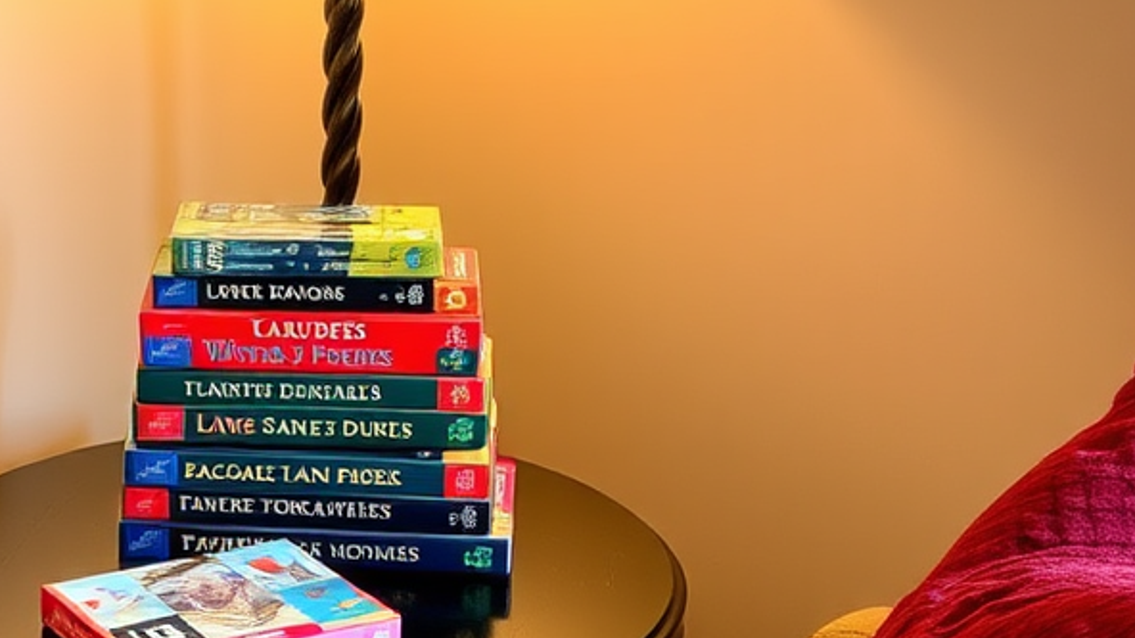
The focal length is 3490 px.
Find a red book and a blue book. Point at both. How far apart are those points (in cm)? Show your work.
Red book: at (311, 340), depth ~ 254.9 cm
Blue book: at (340, 548), depth ~ 257.8 cm
Gap across the image ~ 15.5 cm
Depth gap = 257.8 - 254.9 = 2.9 cm
Total distance = sqrt(gap across the image**2 + depth gap**2) = sqrt(15.5**2 + 2.9**2) = 15.8 cm
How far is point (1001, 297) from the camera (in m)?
2.701
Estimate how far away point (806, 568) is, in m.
2.903
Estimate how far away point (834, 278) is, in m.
2.825
